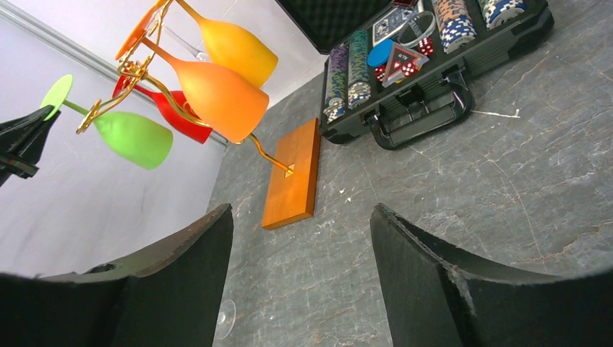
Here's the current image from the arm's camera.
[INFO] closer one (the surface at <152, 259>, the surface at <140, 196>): The surface at <152, 259>
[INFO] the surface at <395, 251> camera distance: 10.9 centimeters
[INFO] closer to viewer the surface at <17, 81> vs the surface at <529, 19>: The surface at <529, 19>
